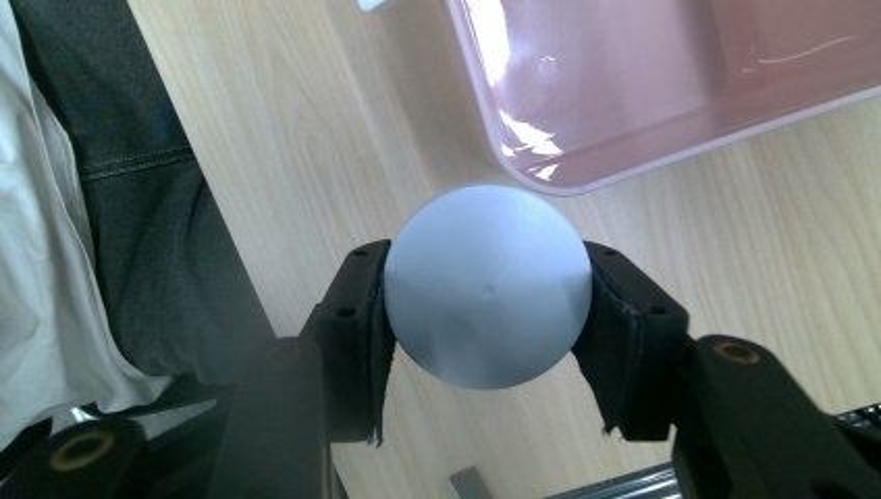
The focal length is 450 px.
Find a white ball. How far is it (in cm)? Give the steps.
Pixel: (487, 265)
Endpoints: (385, 286), (591, 286)
Size in pixels = 591 − 385 = 206 px
Physical size ≈ 4.0 cm
Depth = focal length × physical size ÷ size in pixels = 450 × 4.0 ÷ 206 = 8.7 cm
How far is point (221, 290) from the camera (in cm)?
35.0
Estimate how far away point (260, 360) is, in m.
0.07
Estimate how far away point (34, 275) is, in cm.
30.0
